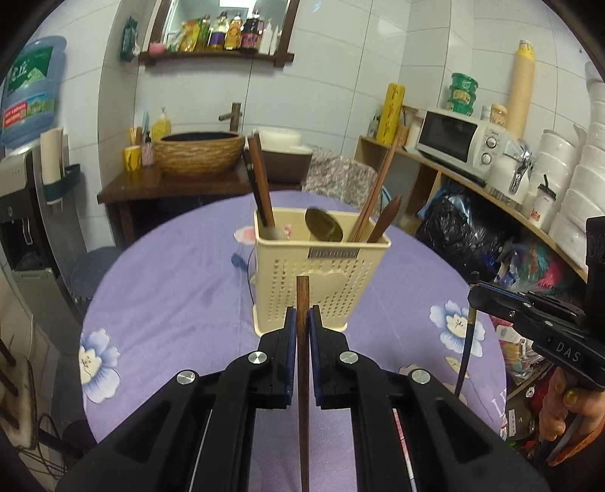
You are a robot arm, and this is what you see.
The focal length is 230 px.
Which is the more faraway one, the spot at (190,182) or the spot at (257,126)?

spot at (257,126)

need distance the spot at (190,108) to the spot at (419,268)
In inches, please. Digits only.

46.8

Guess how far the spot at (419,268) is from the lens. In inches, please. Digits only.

19.4

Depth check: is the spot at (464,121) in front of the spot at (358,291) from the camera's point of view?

no

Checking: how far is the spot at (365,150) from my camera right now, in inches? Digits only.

51.8

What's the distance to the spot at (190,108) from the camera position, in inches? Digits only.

34.8

